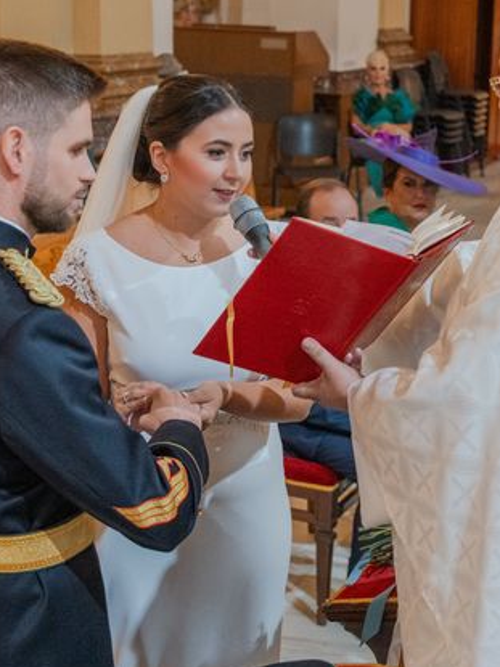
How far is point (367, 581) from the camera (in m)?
3.48
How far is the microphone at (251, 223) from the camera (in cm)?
273.0
